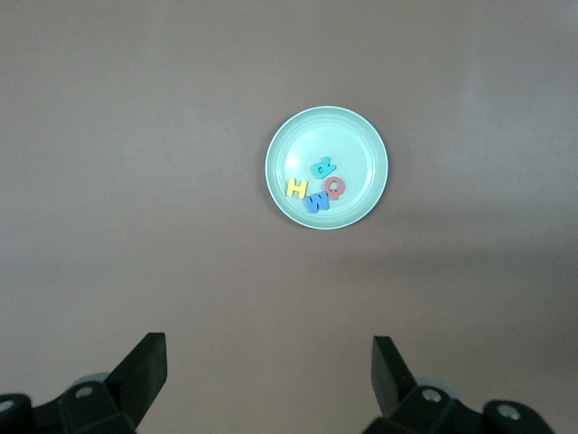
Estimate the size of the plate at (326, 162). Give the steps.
Actual size ≈ 19.9 cm
Edge pixels: (326, 106), (326, 229)
Size in the image = 229 - 106 = 123 px
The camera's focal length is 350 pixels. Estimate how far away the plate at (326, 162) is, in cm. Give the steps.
Depth = focal length × actual size / size in the image = 350 × 19.9 / 123 = 56.6 cm
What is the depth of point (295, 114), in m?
0.586
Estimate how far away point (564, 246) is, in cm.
59.3
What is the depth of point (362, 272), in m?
0.613
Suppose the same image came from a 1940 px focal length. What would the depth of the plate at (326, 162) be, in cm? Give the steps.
Depth = focal length × actual size / size in the image = 1940 × 19.9 / 123 = 313.9 cm
